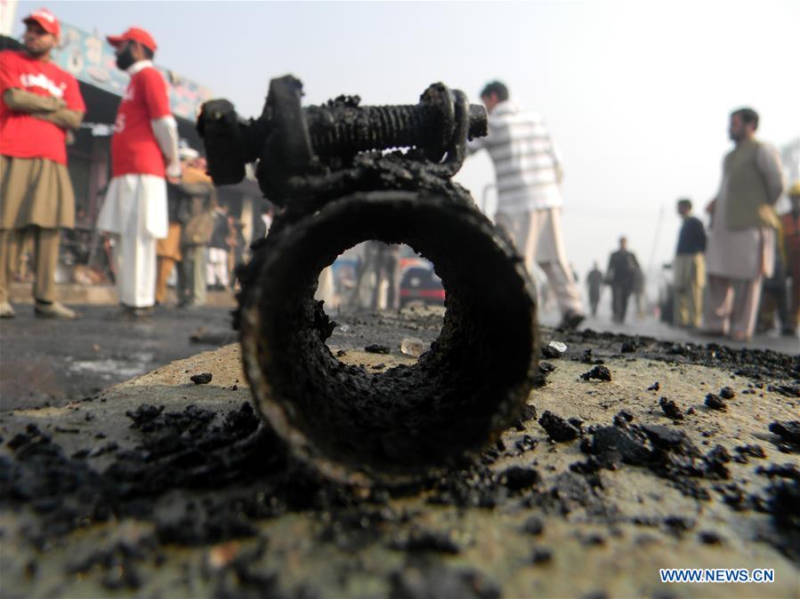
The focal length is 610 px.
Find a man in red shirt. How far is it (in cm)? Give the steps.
Location: (140, 171)
Edges: (134, 315), (142, 30)
Span in the image = √((142 − 134)² + (315 − 30)²) = 285 px
True span ≈ 177.4 cm
Distance from the camera = focal length × true span / span in the image = 610 × 177.4 / 285 = 379.7 cm
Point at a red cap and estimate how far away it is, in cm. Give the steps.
Location: (133, 37)
Edges: (106, 37), (155, 40)
Span in the image = √((155 − 106)² + (40 − 37)²) = 49 px
True span ≈ 30.0 cm
Distance from the camera = focal length × true span / span in the image = 610 × 30.0 / 49 = 373.5 cm
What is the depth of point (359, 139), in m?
1.555
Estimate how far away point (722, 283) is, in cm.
459.8
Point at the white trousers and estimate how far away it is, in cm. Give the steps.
Location: (545, 251)
Edges: (521, 212), (580, 313)
Span in the image = √((580 − 521)² + (313 − 212)²) = 117 px
True span ≈ 78.3 cm
Distance from the camera = focal length × true span / span in the image = 610 × 78.3 / 117 = 408.2 cm
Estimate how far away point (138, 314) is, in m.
3.987
